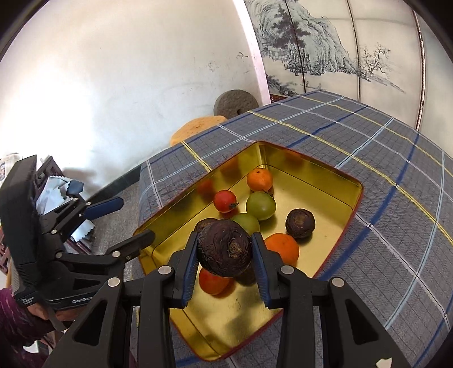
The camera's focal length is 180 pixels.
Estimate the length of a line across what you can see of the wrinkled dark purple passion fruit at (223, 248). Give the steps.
Physical span ≈ 3.7 cm
Edges: (222, 218), (225, 277)
Span in pixels = sqrt((225 - 222)^2 + (277 - 218)^2) = 59 px
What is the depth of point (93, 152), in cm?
128.8
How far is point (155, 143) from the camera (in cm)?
153.1
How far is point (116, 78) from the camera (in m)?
1.014
